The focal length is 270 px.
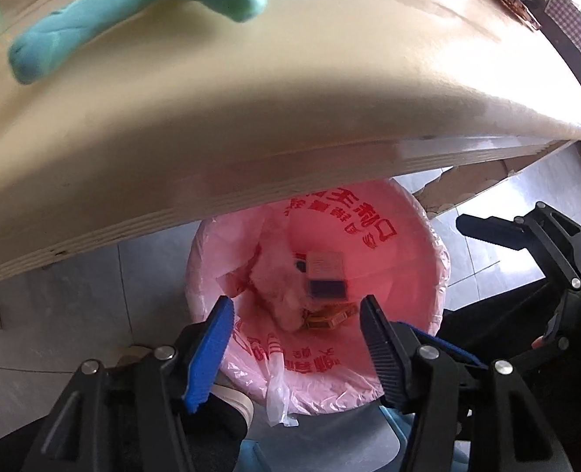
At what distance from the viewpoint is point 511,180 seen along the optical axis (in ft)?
2.261

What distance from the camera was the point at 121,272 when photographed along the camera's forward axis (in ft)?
1.498

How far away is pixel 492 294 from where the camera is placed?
0.577 m

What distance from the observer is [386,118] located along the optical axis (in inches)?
2.63

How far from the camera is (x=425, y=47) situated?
0.204 ft

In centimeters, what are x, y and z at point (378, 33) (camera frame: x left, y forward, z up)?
(-2.5, 5.9, 5.9)

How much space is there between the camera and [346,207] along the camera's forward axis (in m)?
0.339

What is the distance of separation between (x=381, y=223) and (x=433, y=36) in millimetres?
265

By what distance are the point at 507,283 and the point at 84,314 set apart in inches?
42.86

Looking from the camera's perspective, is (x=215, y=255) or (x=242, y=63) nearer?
(x=242, y=63)

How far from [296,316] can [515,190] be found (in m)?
0.866

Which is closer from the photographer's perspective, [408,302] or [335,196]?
[408,302]

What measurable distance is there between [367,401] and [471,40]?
28.1 cm

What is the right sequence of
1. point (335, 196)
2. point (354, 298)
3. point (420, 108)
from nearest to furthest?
1. point (420, 108)
2. point (335, 196)
3. point (354, 298)

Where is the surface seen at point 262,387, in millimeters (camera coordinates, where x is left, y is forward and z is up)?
(26, 209, -133)

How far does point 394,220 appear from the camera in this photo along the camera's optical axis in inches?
11.77

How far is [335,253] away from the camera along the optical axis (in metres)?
0.420

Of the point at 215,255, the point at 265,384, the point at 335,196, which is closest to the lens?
the point at 265,384

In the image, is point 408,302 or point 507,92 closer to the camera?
point 507,92

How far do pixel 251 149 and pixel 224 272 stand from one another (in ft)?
0.782

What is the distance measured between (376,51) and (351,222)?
0.304 metres

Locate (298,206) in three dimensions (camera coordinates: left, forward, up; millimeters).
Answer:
(-10, 347, 38)

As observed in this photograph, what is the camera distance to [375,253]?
353 mm
